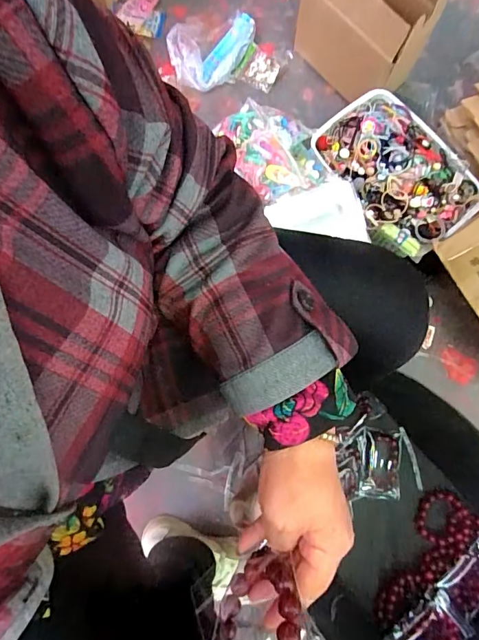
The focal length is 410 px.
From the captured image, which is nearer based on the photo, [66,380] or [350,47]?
[66,380]

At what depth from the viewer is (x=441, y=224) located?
29.22 inches

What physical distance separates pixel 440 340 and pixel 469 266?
197mm

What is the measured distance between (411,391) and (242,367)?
0.454 metres

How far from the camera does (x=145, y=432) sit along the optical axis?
327mm

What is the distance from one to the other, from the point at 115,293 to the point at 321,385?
0.152 metres

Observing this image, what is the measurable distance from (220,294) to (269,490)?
13.5 centimetres

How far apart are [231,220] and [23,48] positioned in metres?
0.173

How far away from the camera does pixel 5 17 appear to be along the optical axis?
0.134m

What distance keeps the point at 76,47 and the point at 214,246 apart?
158 millimetres

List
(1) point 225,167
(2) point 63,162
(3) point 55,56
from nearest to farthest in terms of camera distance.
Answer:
1. (3) point 55,56
2. (2) point 63,162
3. (1) point 225,167

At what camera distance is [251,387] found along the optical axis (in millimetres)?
288

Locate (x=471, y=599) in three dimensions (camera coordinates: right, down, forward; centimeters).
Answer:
(37.9, 45.7, 71.6)

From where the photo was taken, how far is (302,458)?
0.280 m

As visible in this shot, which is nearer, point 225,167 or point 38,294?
point 38,294

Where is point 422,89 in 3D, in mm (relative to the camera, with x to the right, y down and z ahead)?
(375, -474, 849)

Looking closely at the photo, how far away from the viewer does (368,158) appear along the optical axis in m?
0.736

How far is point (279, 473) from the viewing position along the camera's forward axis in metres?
0.279

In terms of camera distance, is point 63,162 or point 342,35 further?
point 342,35

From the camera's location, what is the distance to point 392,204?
72.9 cm

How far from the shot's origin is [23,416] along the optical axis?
0.599 feet

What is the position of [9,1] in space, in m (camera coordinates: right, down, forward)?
(-0.078, -0.108, 0.133)

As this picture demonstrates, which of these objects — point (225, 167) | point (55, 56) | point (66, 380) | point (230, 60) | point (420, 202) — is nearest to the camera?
point (55, 56)
